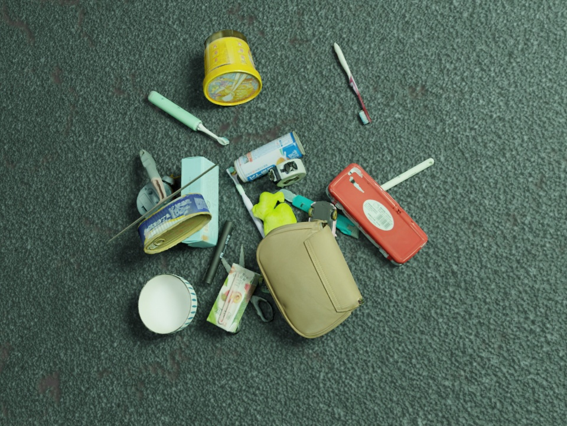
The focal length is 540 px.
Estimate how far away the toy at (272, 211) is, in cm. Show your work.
Edges: (262, 192), (280, 226)
Real span across the view ≈ 7.5 cm
Apparent span = √((280 − 262)² + (226 − 192)²) = 38 px
Depth = focal length × real span / apparent span = 540 × 7.5 / 38 = 106.6 cm
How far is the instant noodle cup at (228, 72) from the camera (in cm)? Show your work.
Edges: (231, 29), (231, 106)
Real span across the view ≈ 15.6 cm
Apparent span = 106 − 29 = 77 px
Depth = focal length × real span / apparent span = 540 × 15.6 / 77 = 109.4 cm
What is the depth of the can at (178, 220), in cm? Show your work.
Edges: (142, 242), (206, 202)
Real span across the view ≈ 14.2 cm
Apparent span = √((206 − 142)² + (242 − 202)²) = 75 px
Depth = focal length × real span / apparent span = 540 × 14.2 / 75 = 102.2 cm
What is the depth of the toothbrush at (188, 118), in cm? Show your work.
Edges: (149, 93), (226, 144)
Real span across the view ≈ 20.0 cm
Apparent span = √((226 − 149)² + (144 − 93)²) = 92 px
Depth = focal length × real span / apparent span = 540 × 20.0 / 92 = 117.4 cm
